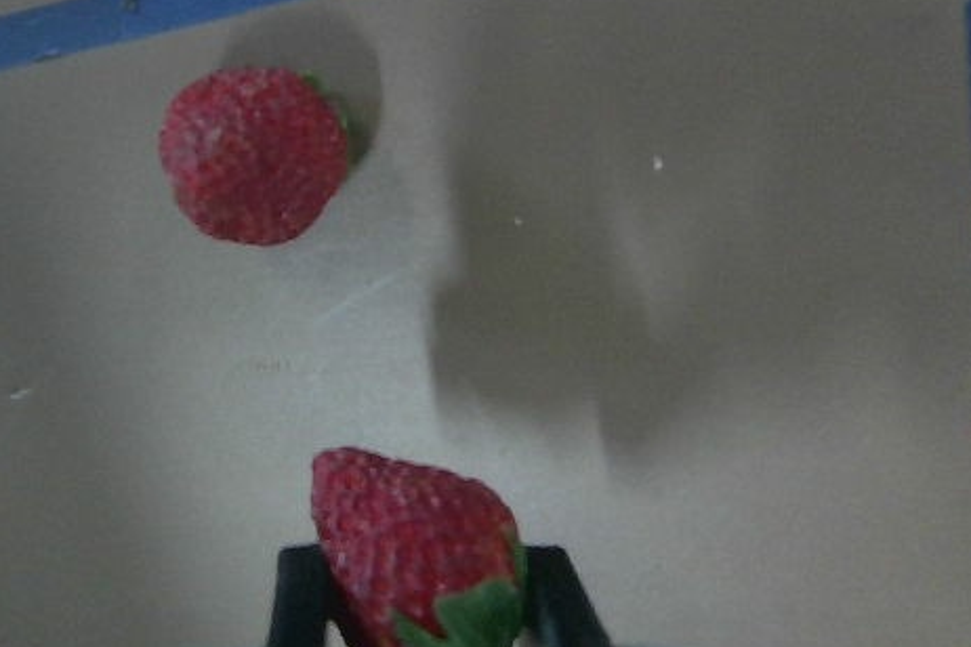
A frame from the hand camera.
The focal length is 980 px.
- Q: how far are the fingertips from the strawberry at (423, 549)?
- approximately 25 mm
